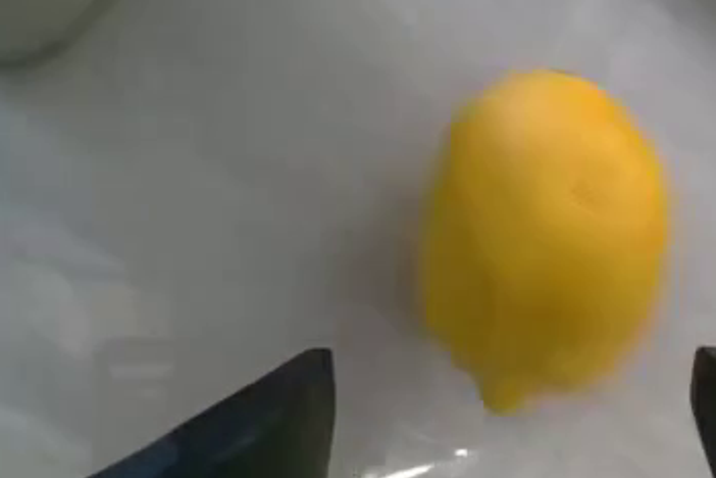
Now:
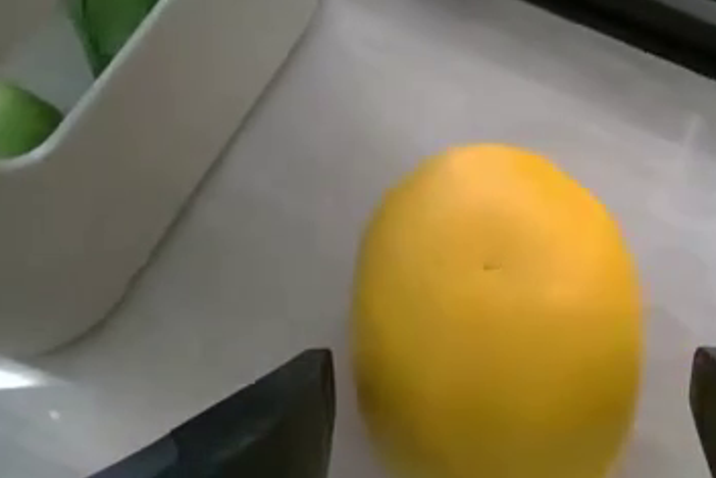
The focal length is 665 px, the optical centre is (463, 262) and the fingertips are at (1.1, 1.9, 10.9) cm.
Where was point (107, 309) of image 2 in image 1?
[43, 43]
